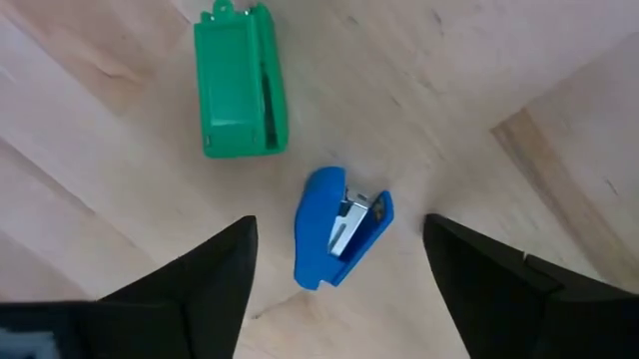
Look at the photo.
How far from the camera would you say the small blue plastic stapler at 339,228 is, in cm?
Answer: ~9.9 cm.
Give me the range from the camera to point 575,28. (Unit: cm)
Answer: ~7.4 cm.
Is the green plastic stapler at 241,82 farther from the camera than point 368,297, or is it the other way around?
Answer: Point 368,297.
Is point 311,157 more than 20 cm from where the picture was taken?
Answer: No.
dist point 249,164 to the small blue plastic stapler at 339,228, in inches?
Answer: ~1.4 in.
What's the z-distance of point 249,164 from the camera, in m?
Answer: ~0.103 m.
